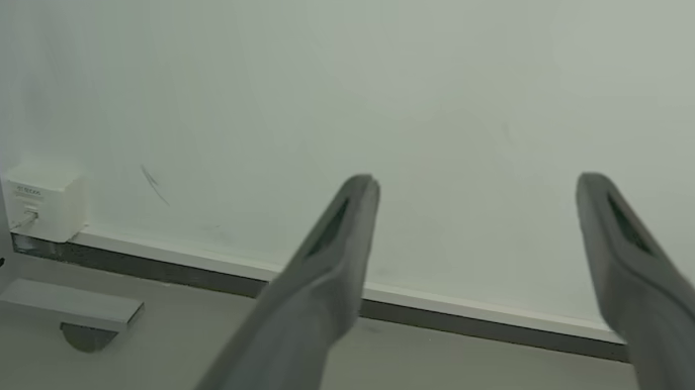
real distance the spot at pixel (55, 268) to the spot at pixel (13, 93) - 26.4 cm
farther object (the spot at pixel (13, 93) | the spot at pixel (467, 88)) - the spot at pixel (13, 93)
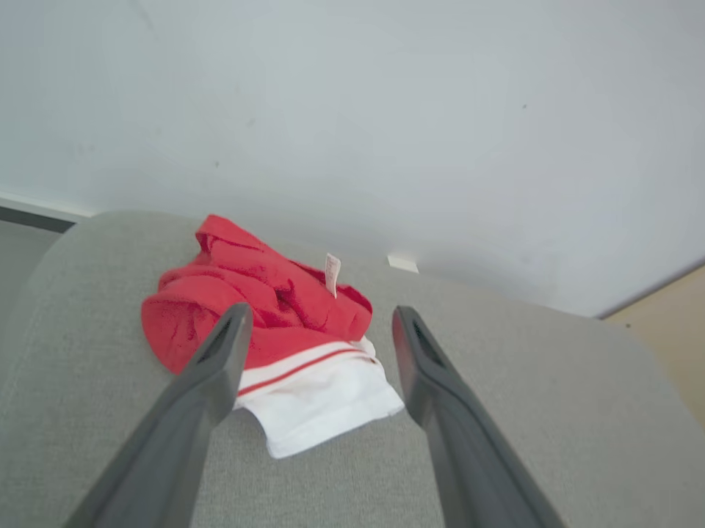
real distance the spot at pixel (440, 165) to the spot at pixel (500, 269) - 27.5 cm
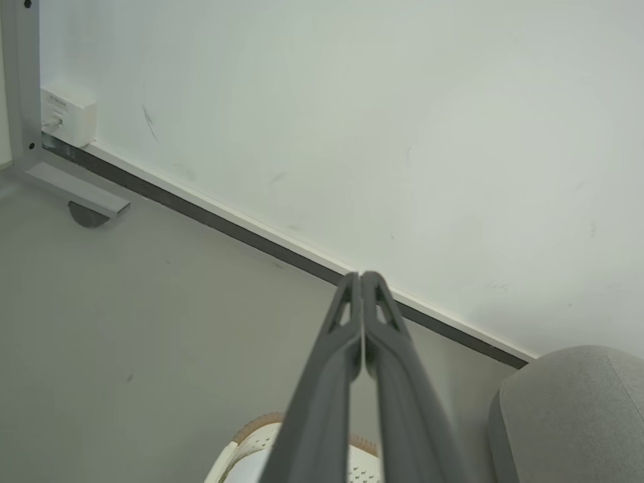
real distance the spot at pixel (549, 267) to the spot at pixel (602, 43) - 44.3 cm
